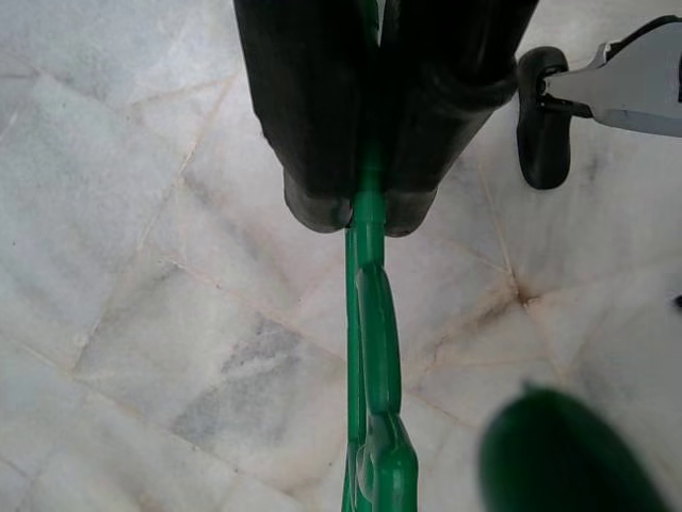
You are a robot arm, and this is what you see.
What is the true 3D distance from the spot at pixel x=302, y=291 to the spot at pixel x=312, y=422? Straight-line distance, the spot at pixel x=302, y=291 to the spot at pixel x=312, y=422: 21.0 cm.
From the camera, how far is the spot at pixel x=302, y=291? Looking through the camera, the spot at pixel x=302, y=291 is about 64.8 cm away.
Which is nearer to us in this shot, the spot at pixel x=505, y=91 or the spot at pixel x=480, y=275? Between the spot at pixel x=505, y=91 and the spot at pixel x=480, y=275, the lens is nearest to the spot at pixel x=505, y=91.
If I'm looking through this camera, how far away is the spot at pixel x=312, y=422? The z-distance from the camera to the spot at pixel x=312, y=422 is 67.1 cm.
Find the depth of the spot at pixel x=262, y=360. The picture puts the spot at pixel x=262, y=360 at a depth of 65.9 cm.
Is the gap between the camera and the spot at pixel x=187, y=108 smaller than 40 cm? (Y/N) N
What is the distance between the camera and the spot at pixel x=516, y=365? The picture puts the spot at pixel x=516, y=365 at a depth of 65.0 cm.
